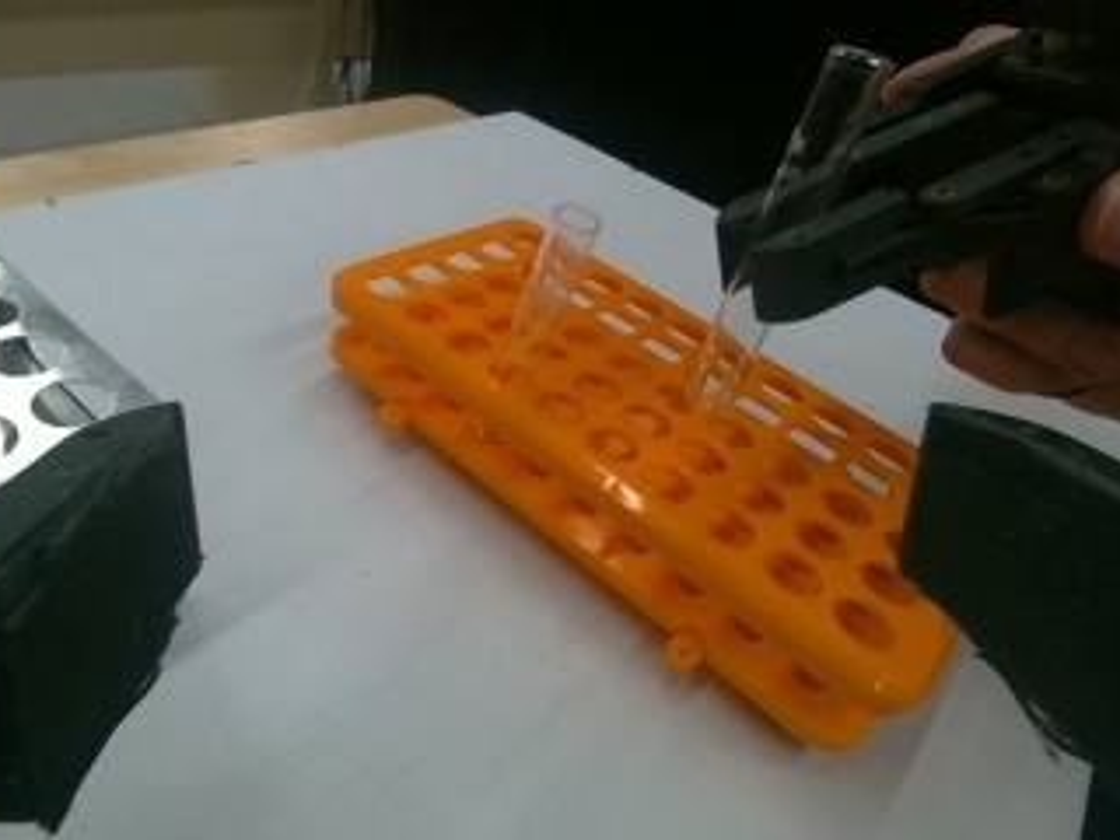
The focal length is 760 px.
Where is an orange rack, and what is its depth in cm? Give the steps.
Location: (729, 516)
Opposite edges: (334, 280), (949, 649)
Apparent size = sqrt((949 - 334)^2 + (649 - 280)^2) = 717 px
Real size ≈ 23.9 cm
Depth = focal length * real size / apparent size = 760 * 23.9 / 717 = 25.3 cm
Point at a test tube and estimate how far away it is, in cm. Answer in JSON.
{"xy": [841, 103], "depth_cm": 17.4}
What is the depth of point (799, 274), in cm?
18.7
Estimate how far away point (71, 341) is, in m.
0.202
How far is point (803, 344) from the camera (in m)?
0.426
